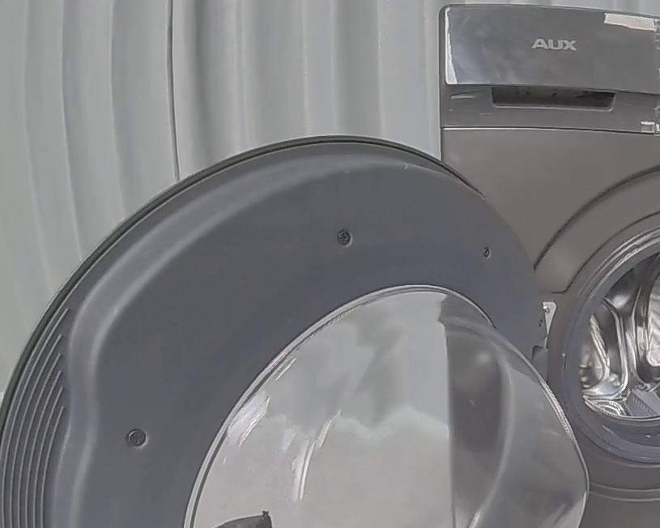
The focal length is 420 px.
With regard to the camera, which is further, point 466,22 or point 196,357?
point 466,22

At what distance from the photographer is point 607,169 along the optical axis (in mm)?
351

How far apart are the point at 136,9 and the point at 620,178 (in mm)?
1133

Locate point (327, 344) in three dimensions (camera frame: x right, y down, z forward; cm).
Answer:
(-0.2, 4.0, 21.1)

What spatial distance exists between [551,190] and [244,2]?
86.4cm

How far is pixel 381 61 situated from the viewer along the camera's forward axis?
88.6 cm

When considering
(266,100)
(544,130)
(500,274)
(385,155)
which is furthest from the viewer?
(266,100)

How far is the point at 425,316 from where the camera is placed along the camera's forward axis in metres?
0.251

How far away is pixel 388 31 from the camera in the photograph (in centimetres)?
86.2

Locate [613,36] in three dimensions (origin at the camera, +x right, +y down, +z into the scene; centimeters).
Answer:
(25.5, -23.2, 31.8)

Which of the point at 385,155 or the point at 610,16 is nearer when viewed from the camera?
the point at 385,155

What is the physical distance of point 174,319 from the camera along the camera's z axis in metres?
0.168

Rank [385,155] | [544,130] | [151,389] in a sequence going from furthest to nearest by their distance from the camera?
[544,130]
[385,155]
[151,389]

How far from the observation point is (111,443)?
0.156m

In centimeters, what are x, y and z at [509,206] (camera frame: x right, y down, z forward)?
(17.6, -6.1, 39.3)

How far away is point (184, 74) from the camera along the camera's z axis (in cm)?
96.1

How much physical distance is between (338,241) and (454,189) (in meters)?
0.095

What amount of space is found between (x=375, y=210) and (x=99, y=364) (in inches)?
5.71

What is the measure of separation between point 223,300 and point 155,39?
1035 millimetres

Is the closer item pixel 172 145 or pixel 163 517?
pixel 163 517

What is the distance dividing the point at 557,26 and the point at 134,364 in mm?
427

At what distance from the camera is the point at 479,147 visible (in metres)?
0.389

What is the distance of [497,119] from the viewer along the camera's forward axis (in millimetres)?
376
